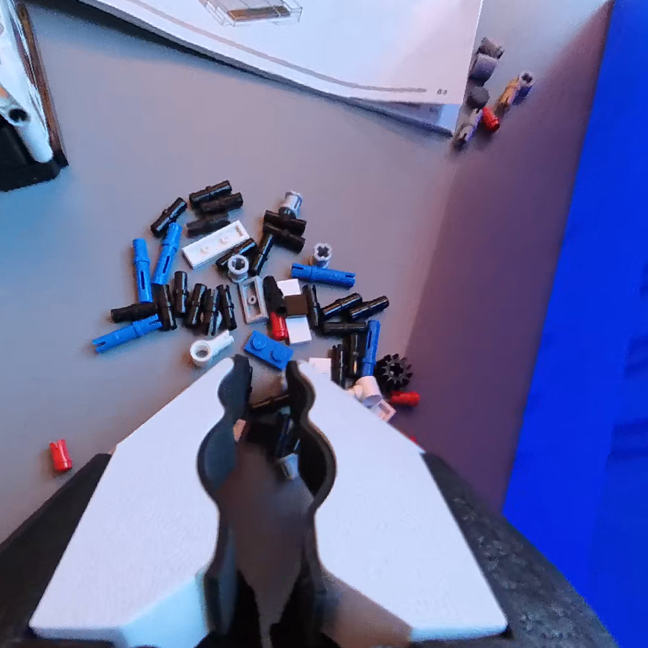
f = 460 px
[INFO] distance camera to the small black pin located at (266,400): 15.5cm.
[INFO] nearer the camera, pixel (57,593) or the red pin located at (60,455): Pixel (57,593).
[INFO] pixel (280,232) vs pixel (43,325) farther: Pixel (280,232).
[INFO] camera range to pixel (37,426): 14.1cm.
